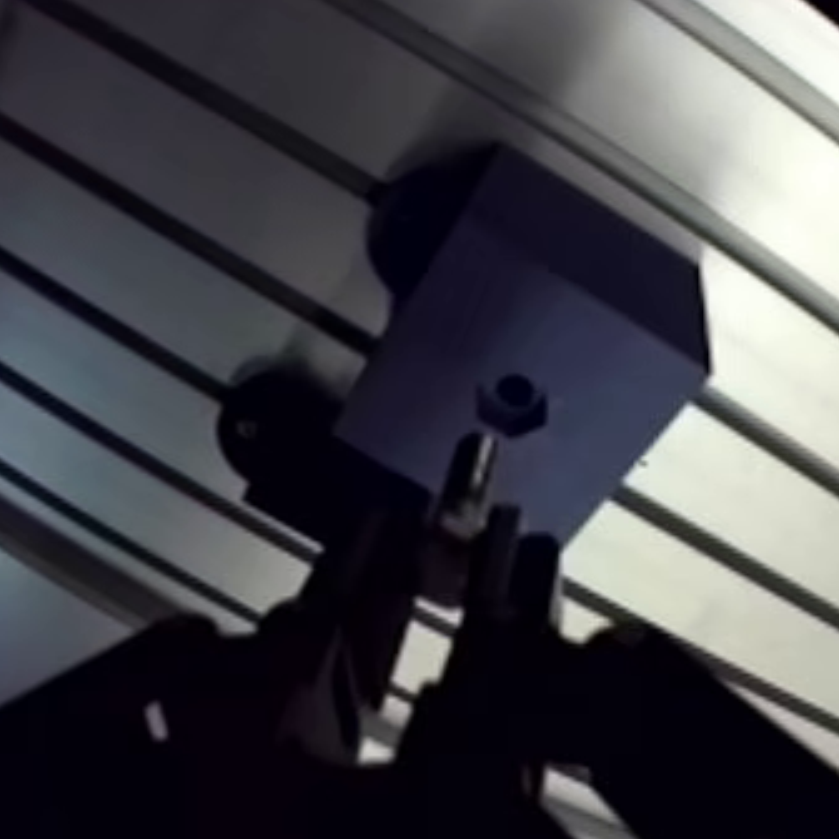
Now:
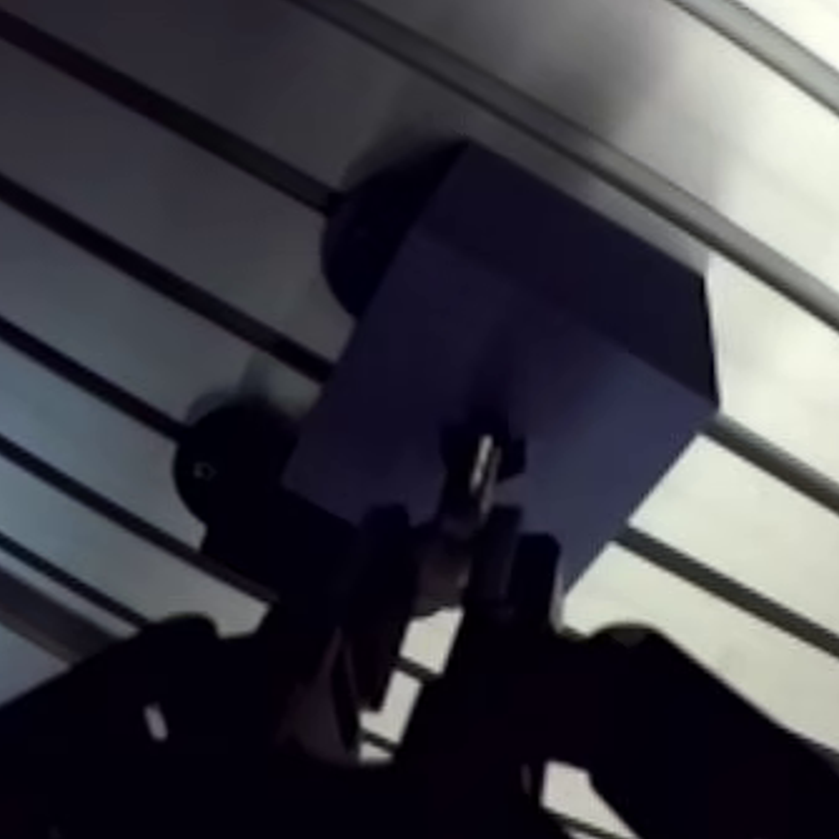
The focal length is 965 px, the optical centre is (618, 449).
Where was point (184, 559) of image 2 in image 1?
[223, 514]
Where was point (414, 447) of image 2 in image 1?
[451, 401]
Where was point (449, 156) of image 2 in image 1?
[485, 157]
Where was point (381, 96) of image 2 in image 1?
[424, 100]
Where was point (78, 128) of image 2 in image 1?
[145, 116]
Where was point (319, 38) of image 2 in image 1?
[370, 47]
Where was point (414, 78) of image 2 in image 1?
[453, 86]
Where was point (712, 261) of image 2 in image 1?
[706, 252]
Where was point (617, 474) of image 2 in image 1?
[623, 428]
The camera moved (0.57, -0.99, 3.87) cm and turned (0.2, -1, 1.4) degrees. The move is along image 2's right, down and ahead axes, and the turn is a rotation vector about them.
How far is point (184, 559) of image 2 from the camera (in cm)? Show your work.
Same point in image 1: (223, 514)
Lens distortion: too large to triangulate
Depth ≈ 32.6 cm
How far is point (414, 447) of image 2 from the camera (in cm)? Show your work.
Same point in image 1: (451, 401)
Lens distortion: small
Corrected for the turn = (451, 401) rotated by (-0.2, 1, -1.4) degrees = (467, 408)
Shift in x = 467 - 414 = 53 px
Pixels from centre = 467 - 618 = -151 px
Depth = (focal length · move right - pixels from centre · move ahead) / shift = (965 · 0.57 - (-151) · 3.87) / 53 = (550.05 - (-584.37)) / 53 = 1134.42 / 53 = 21.4 cm
